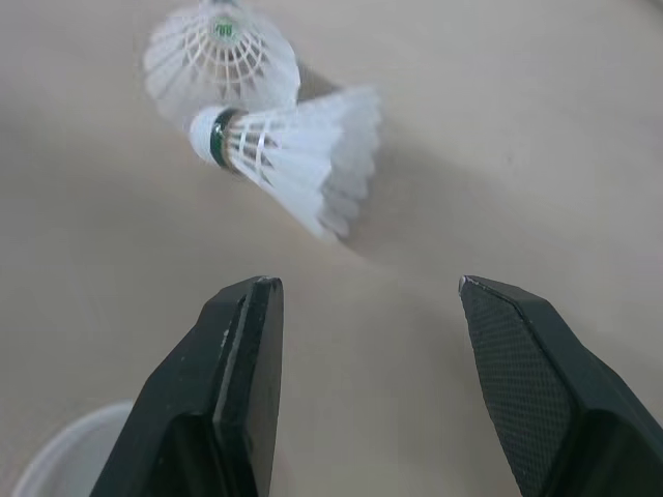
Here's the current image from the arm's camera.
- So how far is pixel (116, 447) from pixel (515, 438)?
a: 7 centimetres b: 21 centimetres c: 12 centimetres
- a: 7 centimetres
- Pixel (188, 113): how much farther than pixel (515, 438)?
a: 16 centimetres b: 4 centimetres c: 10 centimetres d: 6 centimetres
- c: 10 centimetres
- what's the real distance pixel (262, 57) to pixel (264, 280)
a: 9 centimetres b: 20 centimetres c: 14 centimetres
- c: 14 centimetres
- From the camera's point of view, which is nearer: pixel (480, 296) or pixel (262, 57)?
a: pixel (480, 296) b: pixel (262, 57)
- a: pixel (480, 296)
